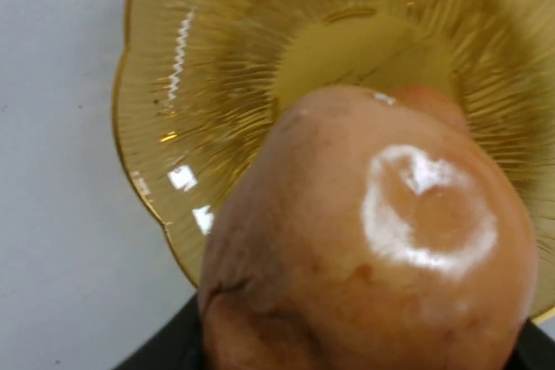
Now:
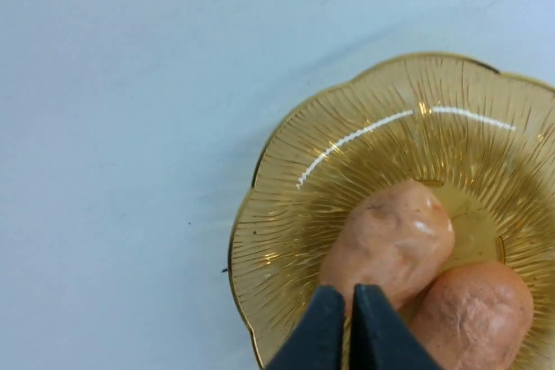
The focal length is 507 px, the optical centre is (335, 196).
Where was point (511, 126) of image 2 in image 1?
out of view
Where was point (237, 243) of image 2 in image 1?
[126, 119]
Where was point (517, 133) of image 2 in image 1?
out of view
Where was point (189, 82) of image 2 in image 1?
out of view
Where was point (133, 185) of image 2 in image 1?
[6, 66]
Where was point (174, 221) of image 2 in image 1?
[63, 104]
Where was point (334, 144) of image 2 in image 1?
out of view
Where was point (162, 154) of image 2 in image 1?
[32, 21]
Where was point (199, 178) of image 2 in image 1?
[82, 46]
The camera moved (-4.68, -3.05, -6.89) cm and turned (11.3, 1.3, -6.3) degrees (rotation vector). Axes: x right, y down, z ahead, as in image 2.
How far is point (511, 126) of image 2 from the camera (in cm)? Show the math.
Match in image 1: out of view, so can't triangulate
Depth by eye: about 31.5 cm
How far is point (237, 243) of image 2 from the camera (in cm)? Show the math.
Match in image 1: (126, 119)
Lens distortion: small
Without the rotation = (126, 119) rotated by (-11.3, -1.3, 6.3) degrees = (120, 196)
Shift in x = 120 - 237 = -117 px
Pixels from centre = 120 - 335 = -215 px
Depth = (focal length * move right - pixels from centre * move ahead) / shift = (507 * (-4.68) - (-215) * (-6.89)) / (-117) = (-2372.76 - 1481.35) / (-117) = -3854.11 / (-117) = 32.9 cm
